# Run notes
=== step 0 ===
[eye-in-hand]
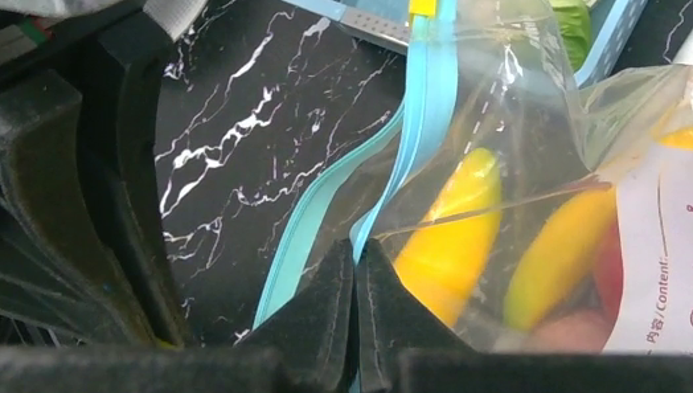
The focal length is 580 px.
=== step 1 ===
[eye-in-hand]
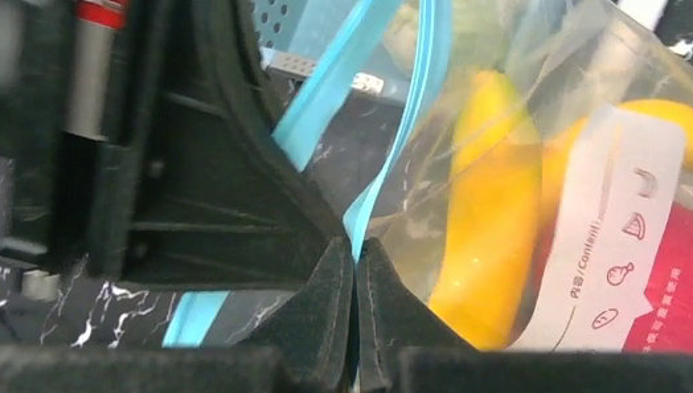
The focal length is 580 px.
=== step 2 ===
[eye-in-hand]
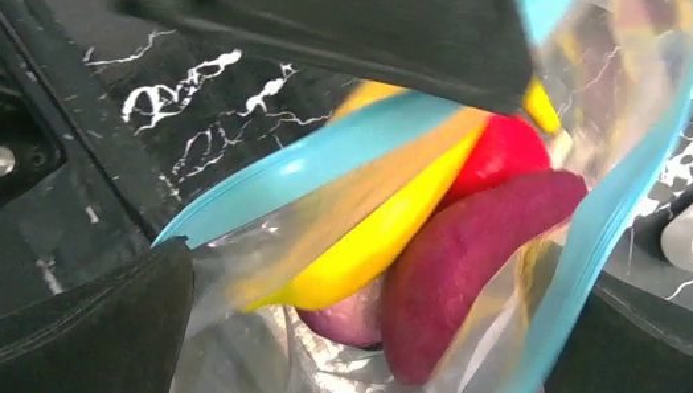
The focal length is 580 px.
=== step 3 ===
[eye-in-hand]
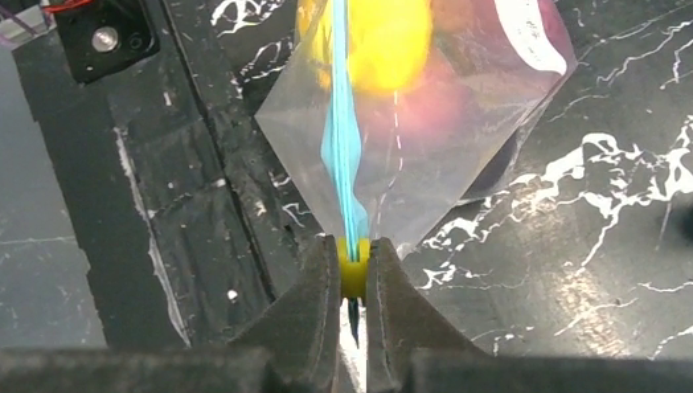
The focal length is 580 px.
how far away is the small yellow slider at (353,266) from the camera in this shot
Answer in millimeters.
Roughly 126mm
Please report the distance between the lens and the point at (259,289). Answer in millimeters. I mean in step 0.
Roughly 427mm
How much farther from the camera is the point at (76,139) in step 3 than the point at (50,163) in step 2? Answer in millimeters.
56mm
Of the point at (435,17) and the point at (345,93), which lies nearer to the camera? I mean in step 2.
The point at (435,17)
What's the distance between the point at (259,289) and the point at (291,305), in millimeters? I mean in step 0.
Roughly 336mm
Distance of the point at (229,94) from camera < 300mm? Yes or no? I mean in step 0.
No
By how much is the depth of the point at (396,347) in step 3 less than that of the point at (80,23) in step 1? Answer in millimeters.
41mm
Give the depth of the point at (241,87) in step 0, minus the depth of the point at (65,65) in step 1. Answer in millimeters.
350mm
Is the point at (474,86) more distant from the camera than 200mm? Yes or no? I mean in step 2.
No
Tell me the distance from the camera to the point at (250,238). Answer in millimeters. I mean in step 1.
Roughly 176mm
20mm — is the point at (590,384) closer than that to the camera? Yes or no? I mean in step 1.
No
